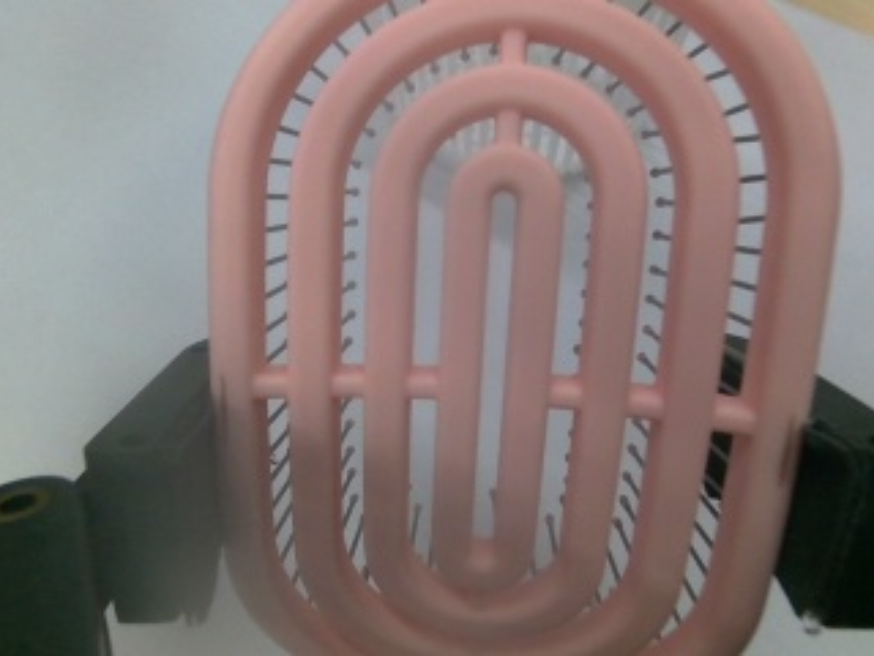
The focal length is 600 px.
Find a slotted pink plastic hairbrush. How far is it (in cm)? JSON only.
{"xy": [528, 176], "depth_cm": 7.2}
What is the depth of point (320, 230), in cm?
7.5
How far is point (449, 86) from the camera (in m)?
0.071
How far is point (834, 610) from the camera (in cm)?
6.9
